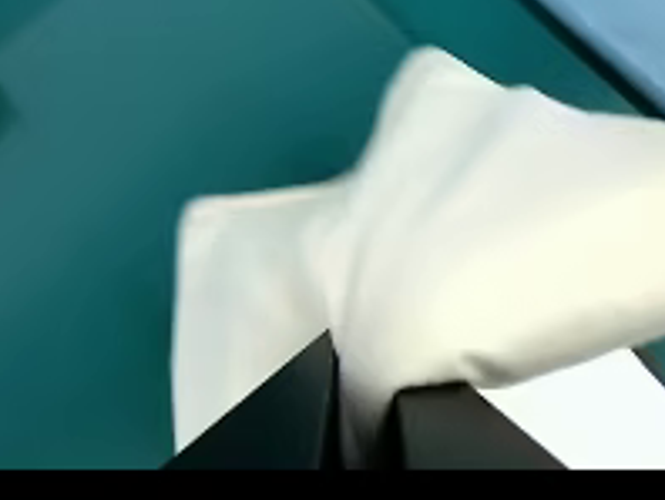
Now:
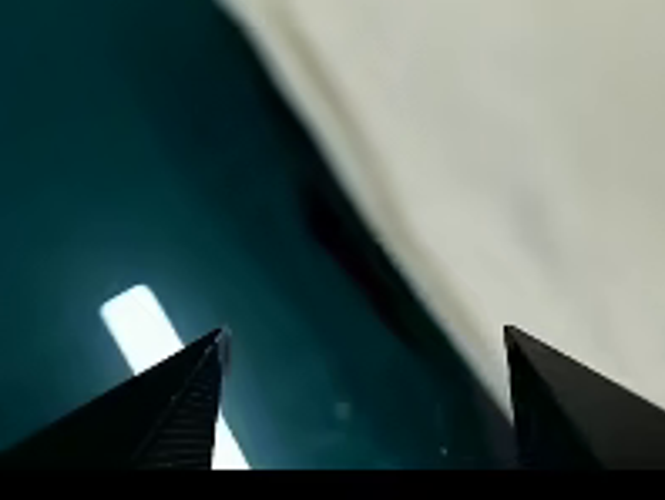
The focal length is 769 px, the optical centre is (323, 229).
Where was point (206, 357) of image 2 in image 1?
on the gripper
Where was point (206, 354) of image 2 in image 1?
on the gripper
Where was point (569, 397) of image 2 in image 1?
on the gripper
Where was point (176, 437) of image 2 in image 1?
on the gripper
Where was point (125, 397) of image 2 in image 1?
on the gripper
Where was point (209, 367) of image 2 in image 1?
on the gripper
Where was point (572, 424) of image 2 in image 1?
on the gripper
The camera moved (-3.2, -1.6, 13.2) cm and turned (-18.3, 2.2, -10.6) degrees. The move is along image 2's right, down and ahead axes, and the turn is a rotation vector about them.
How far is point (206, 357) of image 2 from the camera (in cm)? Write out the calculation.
Match in image 1: it moves with the camera, so can't triangulate
Depth by eye ≈ 14.7 cm
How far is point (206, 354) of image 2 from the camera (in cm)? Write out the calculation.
Match in image 1: it moves with the camera, so can't triangulate
Depth by eye ≈ 14.8 cm
